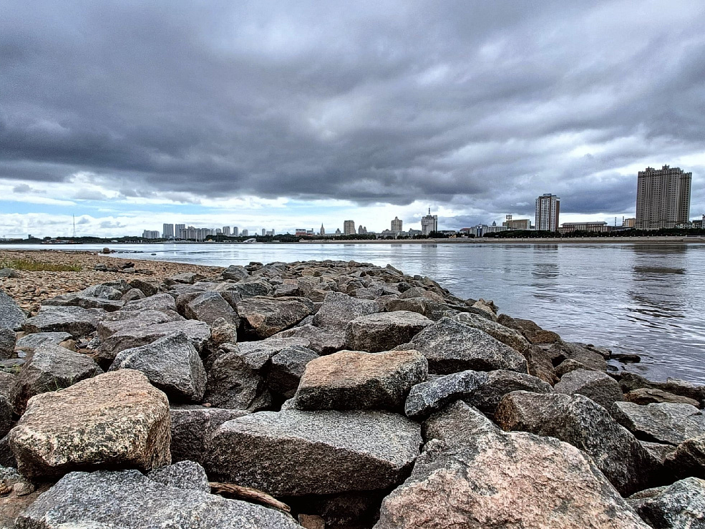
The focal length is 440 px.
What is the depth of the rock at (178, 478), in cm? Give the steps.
Opposite edges: (146, 474), (209, 485)
Actual size ~ 31.1 cm
Apparent size = sqrt((209 - 146)**2 + (485 - 474)**2) = 64 px
Distance from the camera = focal length * actual size / apparent size = 440 * 31.1 / 64 = 213.8 cm
